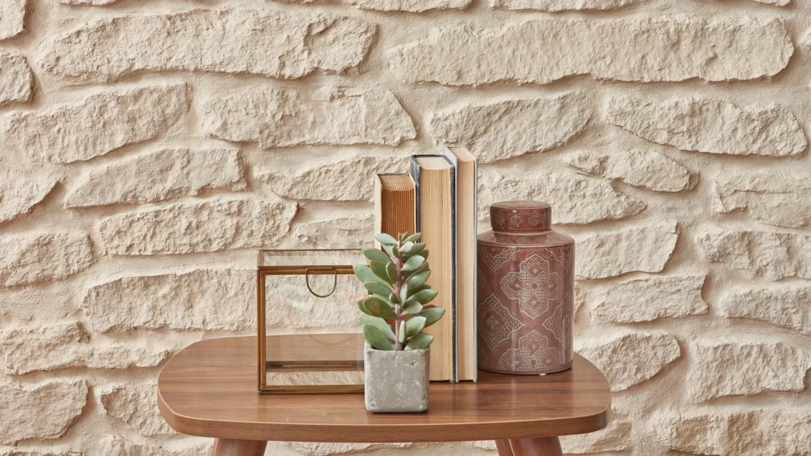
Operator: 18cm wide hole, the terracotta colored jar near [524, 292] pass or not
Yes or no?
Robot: Yes
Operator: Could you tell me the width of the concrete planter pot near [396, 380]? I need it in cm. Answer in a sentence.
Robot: Side to side, the width of the concrete planter pot near [396, 380] is about 6.3cm.
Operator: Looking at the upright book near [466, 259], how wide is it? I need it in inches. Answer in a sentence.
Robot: The upright book near [466, 259] is approximately 0.8in in width.
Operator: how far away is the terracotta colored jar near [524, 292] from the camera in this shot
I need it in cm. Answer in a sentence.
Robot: The camera is separated from the terracotta colored jar near [524, 292] by 121.4cm.
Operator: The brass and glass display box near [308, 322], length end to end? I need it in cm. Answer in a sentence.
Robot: The maximum extent of the brass and glass display box near [308, 322] is roughly 13.7cm.
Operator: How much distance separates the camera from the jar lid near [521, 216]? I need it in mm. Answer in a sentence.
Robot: Seen from the camera, the jar lid near [521, 216] lies at a depth of 1236mm.
